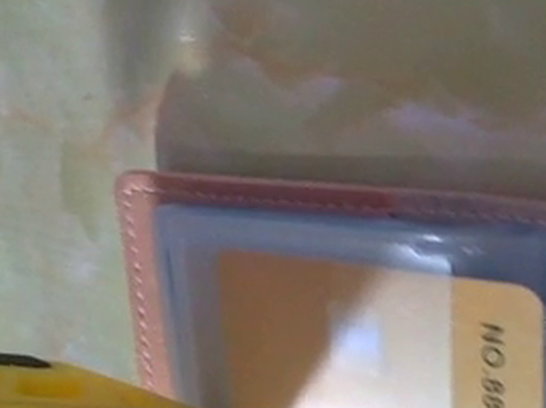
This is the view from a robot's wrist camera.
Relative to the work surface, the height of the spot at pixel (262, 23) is 0 millimeters.
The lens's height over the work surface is 94 millimeters.
